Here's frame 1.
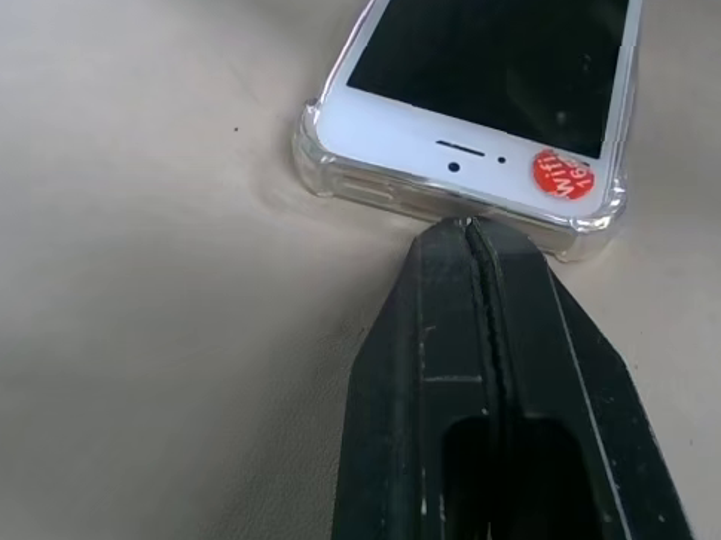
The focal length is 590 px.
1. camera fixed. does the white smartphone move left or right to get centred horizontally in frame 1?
left
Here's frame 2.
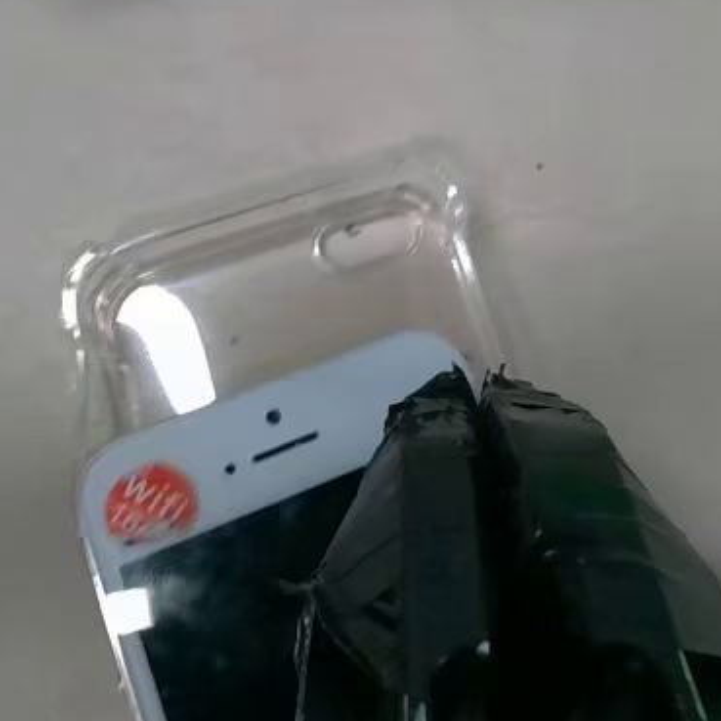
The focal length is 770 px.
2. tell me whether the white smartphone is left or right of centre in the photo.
left
